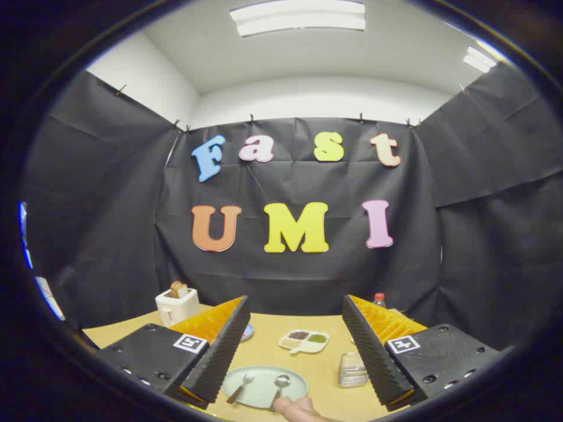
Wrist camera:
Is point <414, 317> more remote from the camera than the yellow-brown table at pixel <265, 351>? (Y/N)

Y

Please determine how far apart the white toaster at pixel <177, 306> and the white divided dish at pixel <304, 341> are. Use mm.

448 mm

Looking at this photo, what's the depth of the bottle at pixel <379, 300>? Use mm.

476 mm

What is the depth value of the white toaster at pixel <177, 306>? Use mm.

476 mm

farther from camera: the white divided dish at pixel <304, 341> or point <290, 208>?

Point <290, 208>

